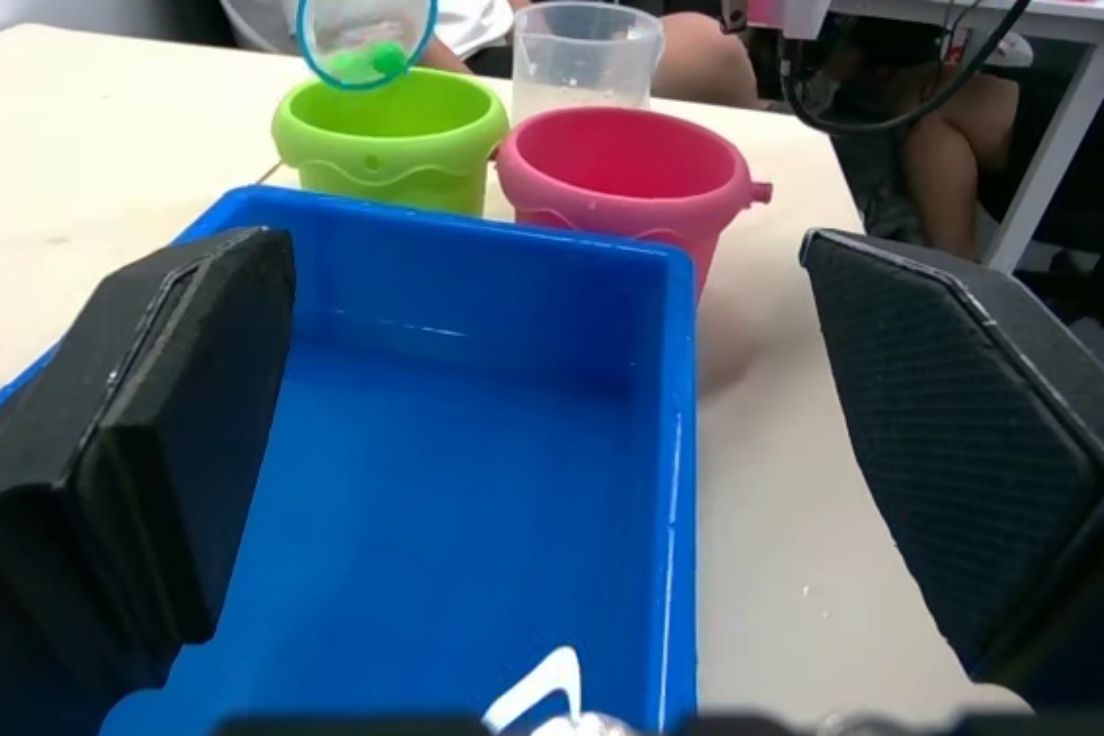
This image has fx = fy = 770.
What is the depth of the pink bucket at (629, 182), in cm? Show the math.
True span ≈ 10.7 cm
Endpoints: (511, 133), (727, 223)
Apparent span = √((727 − 511)² + (223 − 133)²) = 234 px
Distance from the camera = focal length × true span / apparent span = 770 × 10.7 / 234 = 35.2 cm
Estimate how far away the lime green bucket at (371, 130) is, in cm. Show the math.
True span ≈ 10.0 cm
Endpoints: (278, 115), (492, 150)
Apparent span = √((492 − 278)² + (150 − 115)²) = 217 px
Distance from the camera = focal length × true span / apparent span = 770 × 10.0 / 217 = 35.5 cm
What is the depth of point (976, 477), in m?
0.07
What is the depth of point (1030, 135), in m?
1.20
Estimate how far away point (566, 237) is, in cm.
29.5
